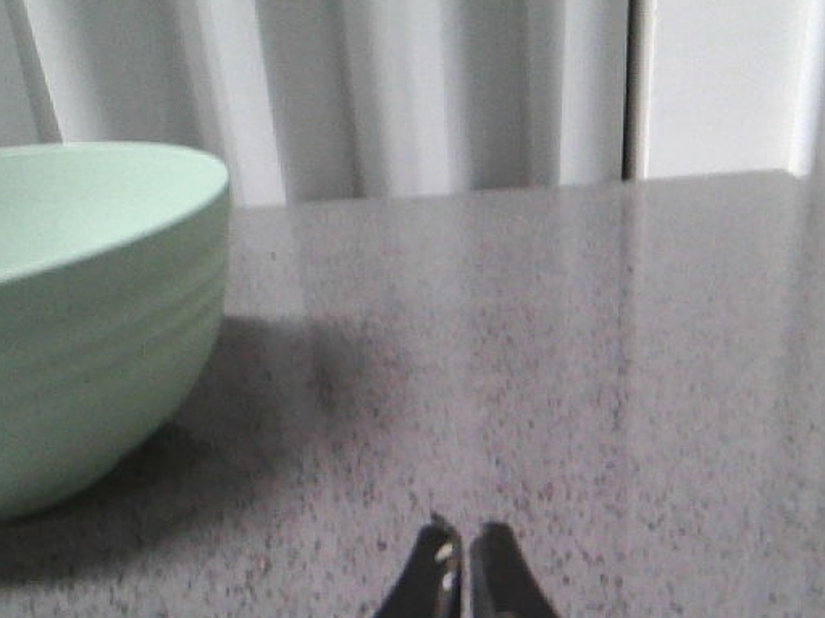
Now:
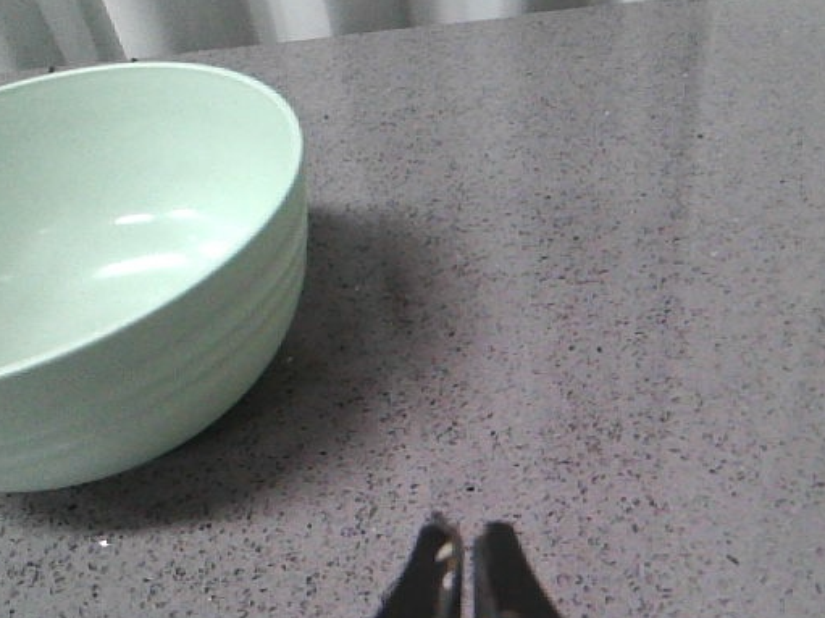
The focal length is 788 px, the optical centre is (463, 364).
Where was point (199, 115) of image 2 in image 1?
[134, 194]
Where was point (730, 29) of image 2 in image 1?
[655, 201]
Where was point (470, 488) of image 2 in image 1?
[382, 545]
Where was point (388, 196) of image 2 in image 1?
[324, 309]
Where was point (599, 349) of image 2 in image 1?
[531, 424]
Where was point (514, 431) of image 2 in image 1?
[436, 494]
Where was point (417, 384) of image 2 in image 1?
[334, 455]
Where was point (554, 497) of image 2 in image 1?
hidden
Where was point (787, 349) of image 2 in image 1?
[723, 423]
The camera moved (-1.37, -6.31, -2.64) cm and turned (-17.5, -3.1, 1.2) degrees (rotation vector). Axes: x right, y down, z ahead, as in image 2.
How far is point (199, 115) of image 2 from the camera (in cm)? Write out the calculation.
Same point in image 1: (134, 194)
Lens distortion: small
Without the rotation = (134, 194) rotated by (17.5, 3.1, -1.2) degrees = (140, -70)
Parallax in y = -70 - 115 = -185 px
Pixels from centre = -70 - 364 = -434 px
Depth = (focal length * move down - pixels from centre * move ahead) / parallax = (788 * (-6.31) - (-434) * (-2.64)) / (-185) = (-4972.28 - 1145.76) / (-185) = -6118.04 / (-185) = 33.1 cm
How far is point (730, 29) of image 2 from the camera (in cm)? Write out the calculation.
Same point in image 1: (655, 201)
Lens distortion: small
Without the rotation = (655, 201) rotated by (17.5, 3.1, -1.2) degrees = (721, -87)
Parallax in y = -87 - 29 = -116 px
Pixels from centre = -87 - 364 = -451 px
Depth = (focal length * move down - pixels from centre * move ahead) / parallax = (788 * (-6.31) - (-451) * (-2.64)) / (-116) = (-4972.28 - 1190.64) / (-116) = -6162.92 / (-116) = 53.1 cm
